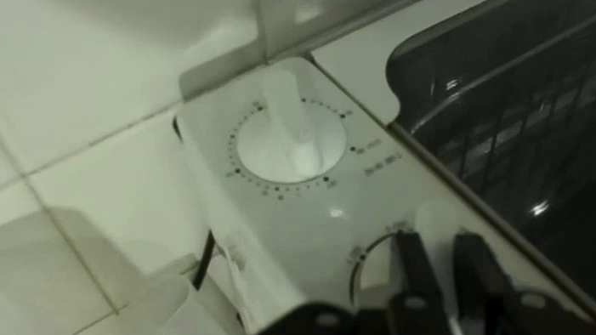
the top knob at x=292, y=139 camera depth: 8.6 inches
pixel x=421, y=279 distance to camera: 5.4 inches
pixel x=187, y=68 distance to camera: 10.6 inches
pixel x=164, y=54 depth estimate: 10.2 inches
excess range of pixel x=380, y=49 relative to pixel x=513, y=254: 3.2 inches
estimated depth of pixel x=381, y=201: 8.2 inches
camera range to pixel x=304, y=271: 7.7 inches
